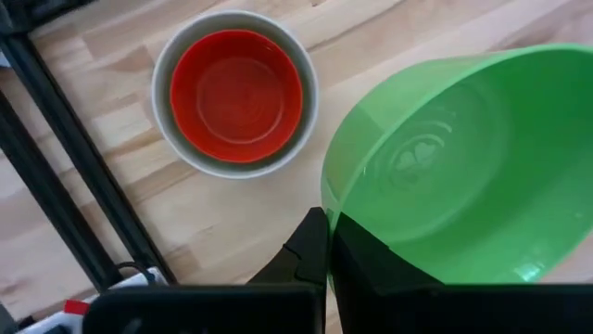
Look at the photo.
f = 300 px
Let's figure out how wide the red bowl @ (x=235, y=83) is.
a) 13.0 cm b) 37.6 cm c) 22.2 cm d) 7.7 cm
a) 13.0 cm
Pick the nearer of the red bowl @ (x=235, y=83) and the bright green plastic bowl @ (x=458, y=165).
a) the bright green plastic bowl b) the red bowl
a) the bright green plastic bowl
